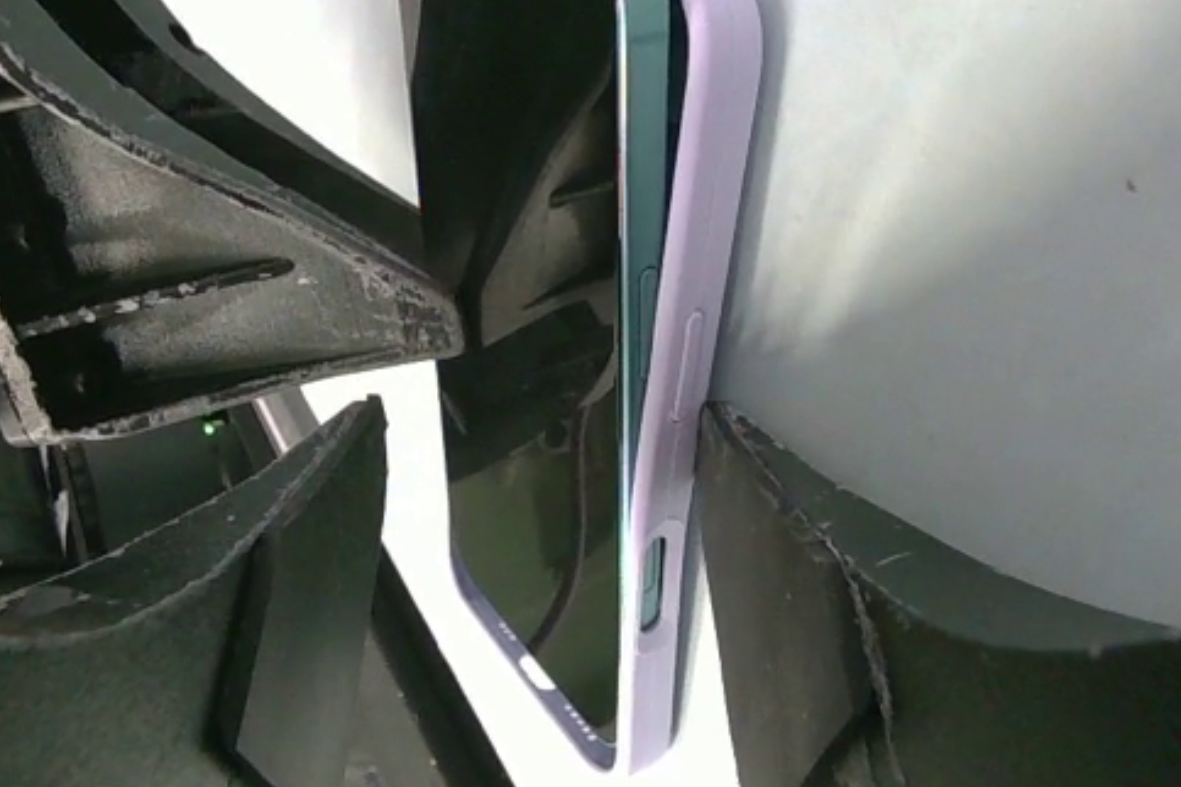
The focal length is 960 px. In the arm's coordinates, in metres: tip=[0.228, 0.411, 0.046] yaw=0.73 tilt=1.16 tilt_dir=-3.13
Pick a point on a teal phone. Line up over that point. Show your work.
Teal phone: pixel (531, 10)
Going straight down, the gripper lands at: (593, 406)
Offset right in the picture ≈ -0.006 m
Offset up in the picture ≈ 0.061 m
Picture right, in the arm's axes = (cos(yaw), sin(yaw)) = (cos(0.73), sin(0.73)) = (0.745, 0.667)
Picture up, in the arm's axes = (-sin(yaw), cos(yaw)) = (-0.667, 0.745)
Move = offset right × picture right + offset up × picture up = -0.006 × (0.745, 0.667) + 0.061 × (-0.667, 0.745) = (-0.045, 0.041) m
New position = tip + move = (0.228, 0.411) + (-0.045, 0.041) = (0.183, 0.452) m
Distance to move = √((-0.045)² + 0.041²) = 0.061 m
Lined up before the move (within 0.02 m)? 0.061 ≥ 0.02, so no
